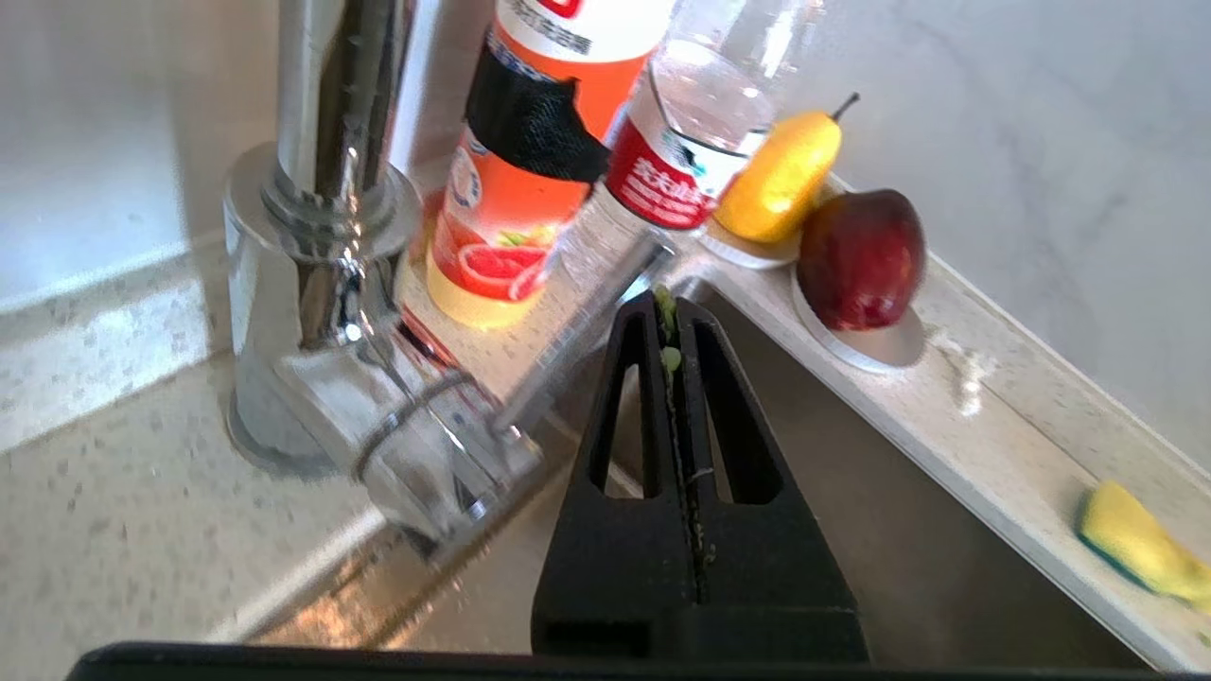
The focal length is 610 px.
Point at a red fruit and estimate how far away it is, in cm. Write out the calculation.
Pixel: (859, 270)
Opposite edges: (853, 194), (869, 328)
Apparent size = √((869 − 853)² + (328 − 194)²) = 135 px
Physical size ≈ 8.5 cm
Distance from the camera = focal length × physical size ÷ apparent size = 610 × 8.5 ÷ 135 = 38.4 cm
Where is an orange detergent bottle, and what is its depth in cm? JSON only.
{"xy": [565, 53], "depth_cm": 18.4}
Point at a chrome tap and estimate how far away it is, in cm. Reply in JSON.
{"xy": [355, 400], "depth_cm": 16.3}
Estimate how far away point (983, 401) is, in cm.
42.1
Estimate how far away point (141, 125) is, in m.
0.157
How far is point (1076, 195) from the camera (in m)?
0.366
